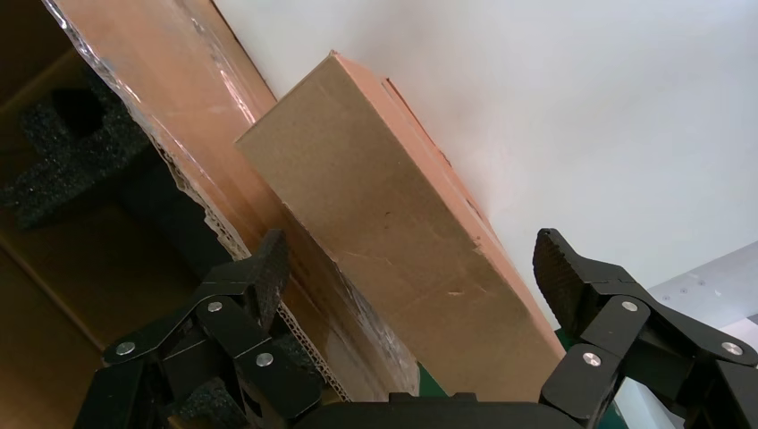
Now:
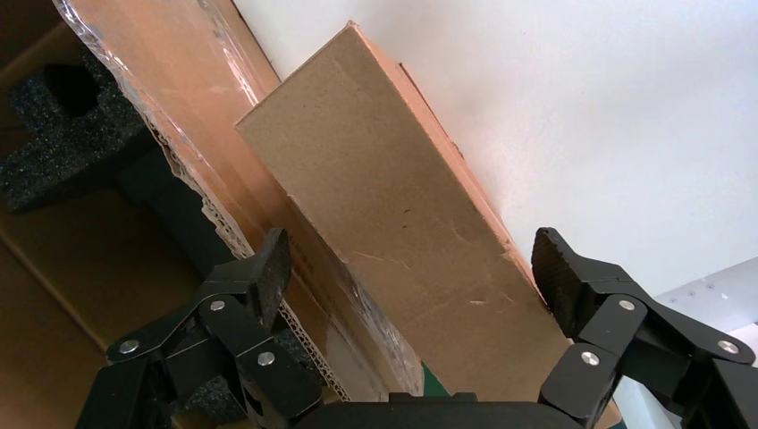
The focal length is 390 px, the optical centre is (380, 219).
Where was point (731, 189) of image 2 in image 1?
[708, 183]
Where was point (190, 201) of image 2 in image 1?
[192, 215]
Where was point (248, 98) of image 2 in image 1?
[244, 116]
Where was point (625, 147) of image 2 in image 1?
[605, 148]
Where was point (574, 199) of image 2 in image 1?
[560, 199]
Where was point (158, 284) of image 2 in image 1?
[162, 296]
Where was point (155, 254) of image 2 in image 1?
[159, 267]
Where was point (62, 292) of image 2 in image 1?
[70, 306]
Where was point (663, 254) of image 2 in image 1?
[649, 248]
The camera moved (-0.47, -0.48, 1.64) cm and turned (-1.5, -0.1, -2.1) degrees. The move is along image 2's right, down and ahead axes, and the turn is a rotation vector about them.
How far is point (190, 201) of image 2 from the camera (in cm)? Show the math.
Same point in image 1: (192, 215)
Lens distortion: small
Corrected for the turn = (192, 215) rotated by (1.5, 0.1, 2.1) degrees = (193, 198)
Shift in x = 193 - 190 = 3 px, too small to triangulate
Estimated depth ≈ 43.6 cm
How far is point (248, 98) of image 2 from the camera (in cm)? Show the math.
Same point in image 1: (244, 116)
Lens distortion: small
Corrected for the turn = (244, 116) rotated by (1.5, 0.1, 2.1) degrees = (248, 100)
Shift in y = 100 - 98 = 2 px, too small to triangulate
Estimated depth ≈ 26.1 cm
